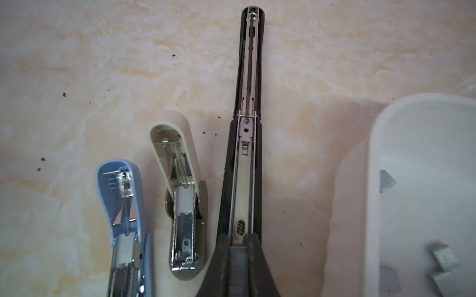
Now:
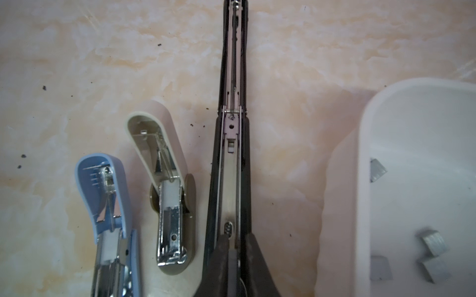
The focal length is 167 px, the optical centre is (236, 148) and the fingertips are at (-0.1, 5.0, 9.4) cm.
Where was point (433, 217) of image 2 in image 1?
[442, 231]
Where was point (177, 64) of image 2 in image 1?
[190, 74]
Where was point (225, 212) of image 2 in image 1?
[239, 212]
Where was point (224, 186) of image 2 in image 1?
[238, 187]
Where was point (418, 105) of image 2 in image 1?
[428, 119]
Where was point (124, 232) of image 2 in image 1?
[139, 236]
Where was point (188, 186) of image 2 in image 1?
[202, 192]
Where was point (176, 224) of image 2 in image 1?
[189, 229]
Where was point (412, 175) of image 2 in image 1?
[421, 187]
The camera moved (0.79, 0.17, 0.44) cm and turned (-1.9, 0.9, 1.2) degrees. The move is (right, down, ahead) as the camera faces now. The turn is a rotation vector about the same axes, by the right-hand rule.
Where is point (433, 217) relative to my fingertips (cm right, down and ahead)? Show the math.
Match in image 1: (442, 231)
Lens distortion: small
With the camera's turn undone = (442, 231) rotated by (1.9, -0.9, -1.2) degrees = (434, 219)
Disparity in y = 219 - 217 = 2 px, too small to triangulate
Depth ~ 13.2 cm
Right of the camera ~ 15.6 cm
Down from the camera ~ 5.1 cm
Offset = (right, down, depth) - fingertips = (15.6, 5.1, 13.2) - (-0.1, 5.0, 9.4) = (15.7, 0.1, 3.8) cm
Between the fingers? no
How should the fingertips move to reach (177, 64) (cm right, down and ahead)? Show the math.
Match in image 1: (190, 74)
Lens distortion: small
With the camera's turn undone = (190, 74) rotated by (1.9, -0.9, -1.2) degrees = (185, 68)
Disparity in x = 185 - 177 = 8 px, too small to triangulate
Depth ~ 19.1 cm
Right of the camera ~ -6.8 cm
Down from the camera ~ -9.1 cm
Offset = (right, down, depth) - fingertips = (-6.8, -9.1, 19.1) - (-0.1, 5.0, 9.4) = (-6.7, -14.1, 9.7) cm
Between the fingers? no
